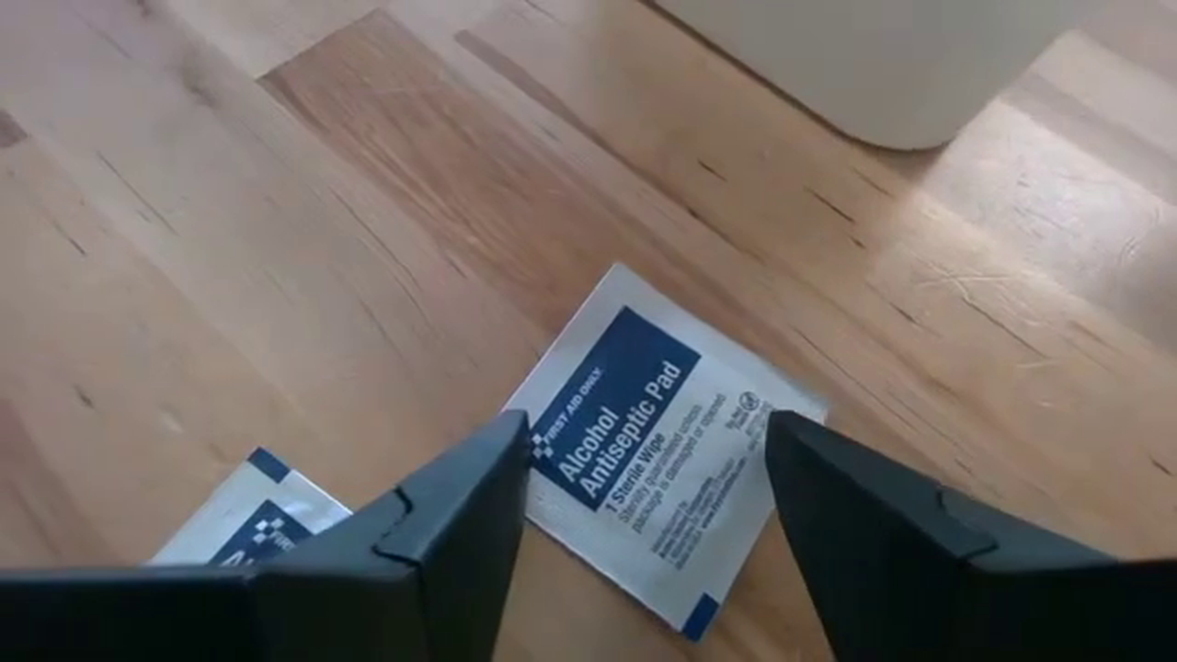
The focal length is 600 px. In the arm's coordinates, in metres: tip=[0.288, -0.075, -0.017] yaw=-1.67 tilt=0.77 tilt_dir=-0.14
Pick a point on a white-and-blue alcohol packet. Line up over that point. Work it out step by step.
White-and-blue alcohol packet: pixel (648, 396)
Spot straight below the gripper: (655, 438)
Gap right in the image ≈ -0.002 m
Gap up in the image ≈ 0.008 m
Image right, in the arm's axes = (cos(yaw), sin(yaw)) = (cos(-1.67), sin(-1.67)) = (-0.099, -0.995)
Image up, in the arm's axes = (-sin(yaw), cos(yaw)) = (0.995, -0.099)
Move = gap right · image right + gap up · image up = -0.002 · (-0.099, -0.995) + 0.008 · (0.995, -0.099) = (0.008, 0.001) m
Goal = tip + move = (0.288, -0.075) + (0.008, 0.001) = (0.296, -0.074) m
Length of the move = √(0.008² + 0.001²) = 0.008 m
Lined up before the move (within 0.02 m)? 0.008 < 0.02, so yes
